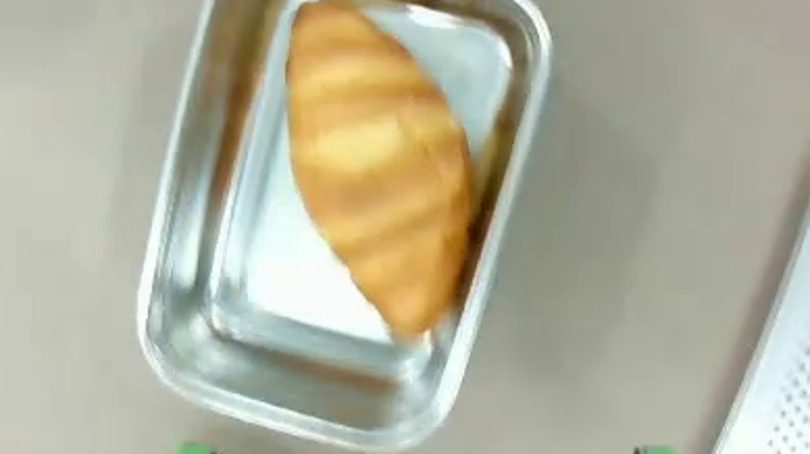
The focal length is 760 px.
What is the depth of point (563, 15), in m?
0.305
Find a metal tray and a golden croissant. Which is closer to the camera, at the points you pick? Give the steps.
Metal tray: pixel (257, 325), depth ~ 33.2 cm
Golden croissant: pixel (382, 163), depth ~ 27.2 cm
Compare the depths: 27.2 < 33.2
Closer: golden croissant
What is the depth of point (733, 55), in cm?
30.4
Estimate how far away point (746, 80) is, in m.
0.305
